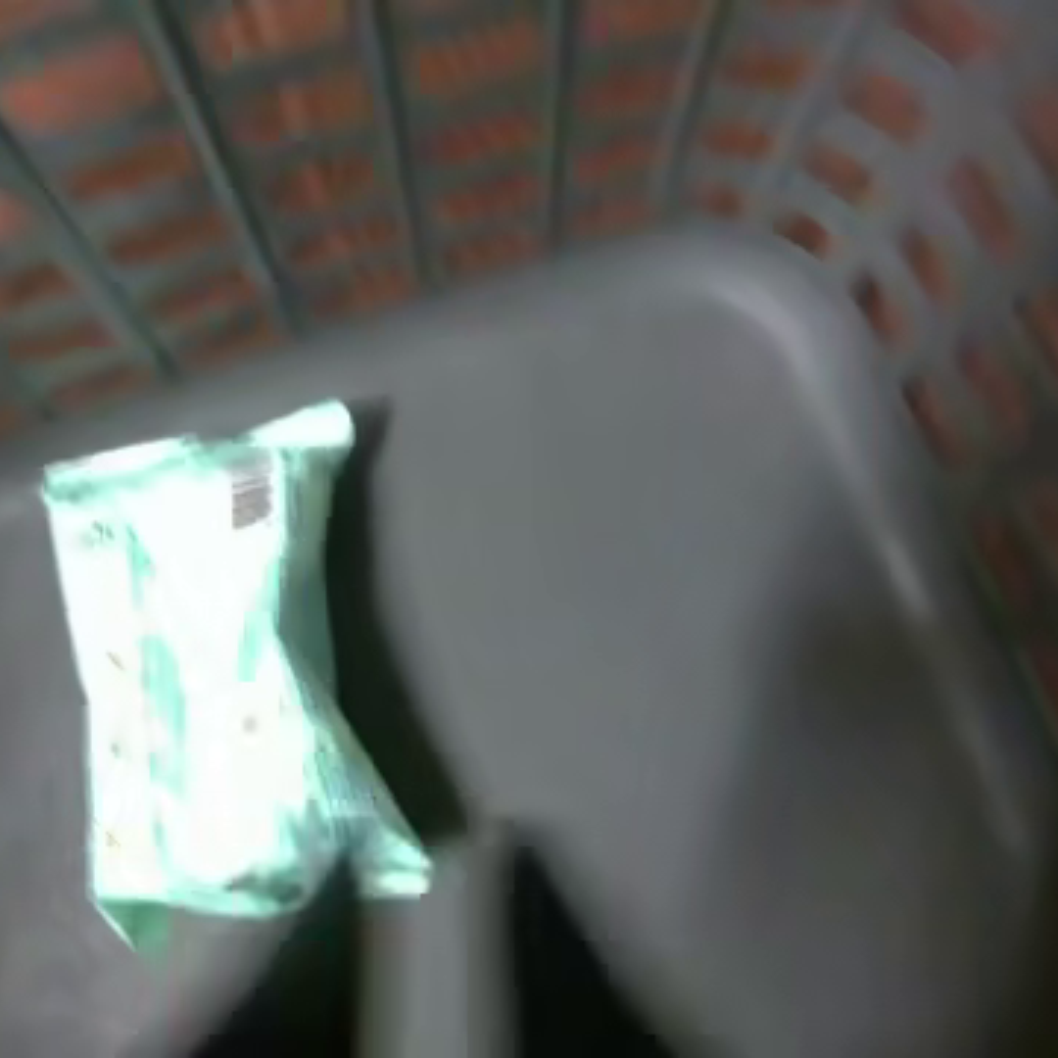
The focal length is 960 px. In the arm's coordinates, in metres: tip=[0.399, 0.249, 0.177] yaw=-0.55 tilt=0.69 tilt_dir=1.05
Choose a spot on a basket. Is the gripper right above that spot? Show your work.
Basket: pixel (806, 177)
Spot straight below the gripper: (434, 802)
Gap right in the picture ≈ 0.089 m
Gap up in the picture ≈ 0.146 m
Picture right, in the arm's axes = (cos(yaw), sin(yaw)) = (cos(-0.55), sin(-0.55)) = (0.853, -0.523)
Picture up, in the arm's axes = (-sin(yaw), cos(yaw)) = (0.523, 0.853)
Move = gap right · picture right + gap up · picture up = 0.089 · (0.853, -0.523) + 0.146 · (0.523, 0.853) = (0.152, 0.078) m
Target = tip + move = (0.399, 0.249) + (0.152, 0.078) = (0.551, 0.327) m
Distance to move = √(0.152² + 0.078²) = 0.171 m
Lined up (within 0.02 m)? 0.171 ≥ 0.02, so no
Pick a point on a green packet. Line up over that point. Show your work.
Green packet: pixel (216, 677)
Spot straight below the gripper: (434, 802)
Gap right in the picture ≈ -0.052 m
Gap up in the picture ≈ 0.029 m
Picture right, in the arm's axes = (cos(yaw), sin(yaw)) = (cos(-0.55), sin(-0.55)) = (0.853, -0.523)
Picture up, in the arm's axes = (-sin(yaw), cos(yaw)) = (0.523, 0.853)
Move = gap right · picture right + gap up · picture up = -0.052 · (0.853, -0.523) + 0.029 · (0.523, 0.853) = (-0.029, 0.052) m
Target = tip + move = (0.399, 0.249) + (-0.029, 0.052) = (0.370, 0.301) m
Distance to move = √((-0.029)² + 0.052²) = 0.060 m
Lined up before the move (within 0.02 m)? 0.060 ≥ 0.02, so no
